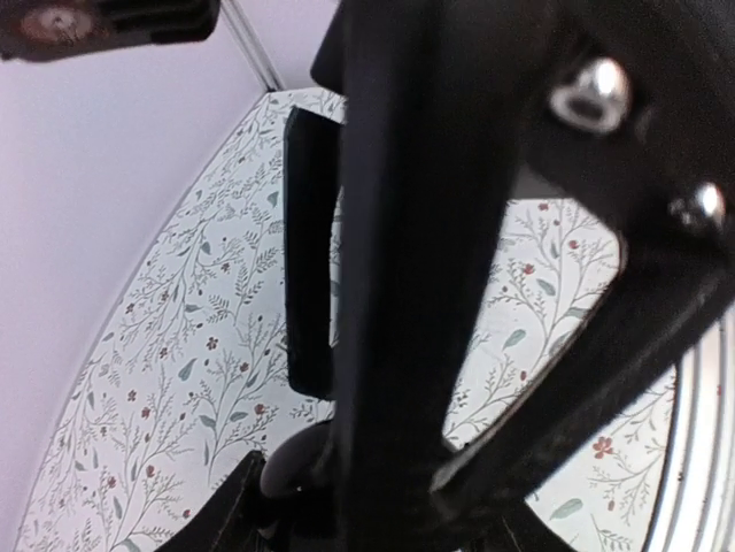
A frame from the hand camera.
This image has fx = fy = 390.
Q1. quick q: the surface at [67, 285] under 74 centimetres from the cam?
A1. yes

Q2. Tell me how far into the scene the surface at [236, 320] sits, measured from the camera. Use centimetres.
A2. approx. 43.8 centimetres

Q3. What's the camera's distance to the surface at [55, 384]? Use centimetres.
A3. approx. 46.0 centimetres

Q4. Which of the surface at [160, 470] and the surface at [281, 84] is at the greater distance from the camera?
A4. the surface at [281, 84]

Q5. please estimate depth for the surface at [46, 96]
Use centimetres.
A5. approx. 38.5 centimetres

